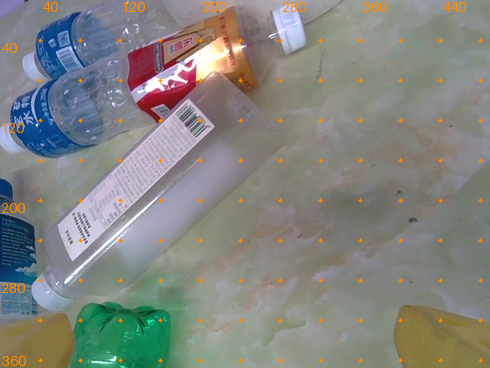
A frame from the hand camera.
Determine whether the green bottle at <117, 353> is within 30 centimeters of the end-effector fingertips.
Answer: yes
